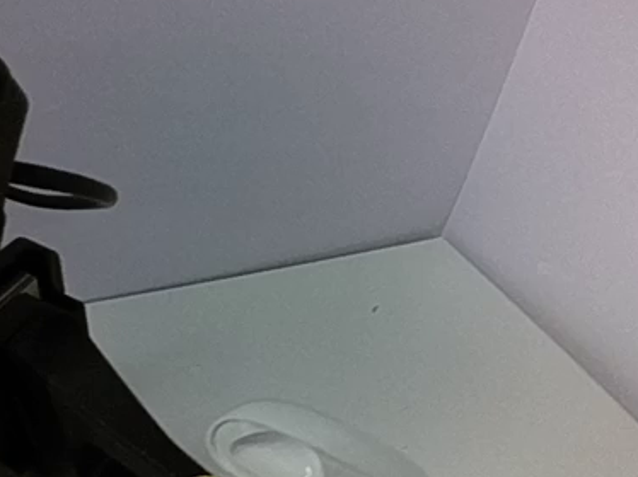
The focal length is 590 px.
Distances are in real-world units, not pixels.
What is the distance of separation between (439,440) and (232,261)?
0.911ft

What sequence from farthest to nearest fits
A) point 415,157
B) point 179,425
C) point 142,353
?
point 415,157, point 142,353, point 179,425

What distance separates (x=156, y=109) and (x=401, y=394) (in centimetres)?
34.2

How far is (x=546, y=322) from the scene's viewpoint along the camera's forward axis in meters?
0.71

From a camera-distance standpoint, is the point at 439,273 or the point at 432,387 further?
the point at 439,273

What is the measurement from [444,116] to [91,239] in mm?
416

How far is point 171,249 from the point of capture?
555 millimetres

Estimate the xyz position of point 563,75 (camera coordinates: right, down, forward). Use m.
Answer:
(0.288, -0.191, 0.632)

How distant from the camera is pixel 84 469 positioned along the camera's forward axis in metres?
0.14

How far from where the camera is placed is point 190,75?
0.46 metres

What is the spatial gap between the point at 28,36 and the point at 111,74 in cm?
7.4

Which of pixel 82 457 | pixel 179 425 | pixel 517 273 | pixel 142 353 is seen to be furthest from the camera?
pixel 517 273

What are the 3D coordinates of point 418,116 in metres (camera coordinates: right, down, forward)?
(0.112, -0.137, 0.642)

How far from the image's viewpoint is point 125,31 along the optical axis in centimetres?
40.2

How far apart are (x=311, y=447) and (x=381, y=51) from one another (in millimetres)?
499

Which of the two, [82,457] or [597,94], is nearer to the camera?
[82,457]

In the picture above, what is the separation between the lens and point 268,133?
0.54 m

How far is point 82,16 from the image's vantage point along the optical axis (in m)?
0.38

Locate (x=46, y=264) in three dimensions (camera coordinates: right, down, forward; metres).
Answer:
(-0.080, 0.008, 0.159)

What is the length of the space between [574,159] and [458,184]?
17.1cm

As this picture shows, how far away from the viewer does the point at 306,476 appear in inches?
4.46

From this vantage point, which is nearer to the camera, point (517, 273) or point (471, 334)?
point (471, 334)

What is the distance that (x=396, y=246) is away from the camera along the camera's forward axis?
2.523 feet
